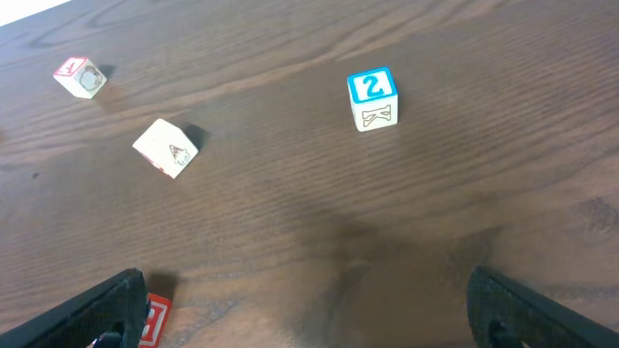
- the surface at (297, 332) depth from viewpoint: 181 mm
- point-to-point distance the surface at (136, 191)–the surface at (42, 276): 88 mm
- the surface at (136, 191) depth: 261 mm
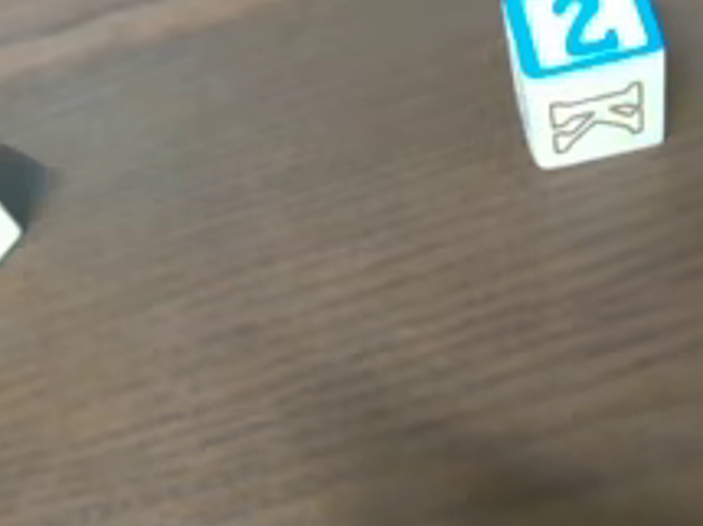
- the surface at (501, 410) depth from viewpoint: 212 mm
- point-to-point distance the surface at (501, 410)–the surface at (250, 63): 125 mm
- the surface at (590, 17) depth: 226 mm
